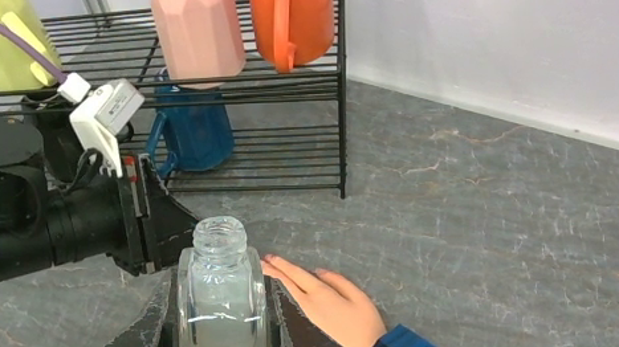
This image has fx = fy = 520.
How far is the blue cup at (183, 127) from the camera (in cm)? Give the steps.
Physical span ≈ 9.4 cm
Edges: (150, 133), (229, 120)
Span in the image = √((229 − 150)² + (133 − 120)²) = 80 px
Depth = focal length × physical span ÷ span in the image = 520 × 9.4 ÷ 80 = 61.1 cm
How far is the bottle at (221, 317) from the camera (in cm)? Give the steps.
Physical span ≈ 2.0 cm
Edges: (179, 317), (265, 317)
Span in the image = 265 − 179 = 86 px
Depth = focal length × physical span ÷ span in the image = 520 × 2.0 ÷ 86 = 12.1 cm
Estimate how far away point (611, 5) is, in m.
0.499
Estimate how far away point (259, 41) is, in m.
0.509
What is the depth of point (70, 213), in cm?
38.5
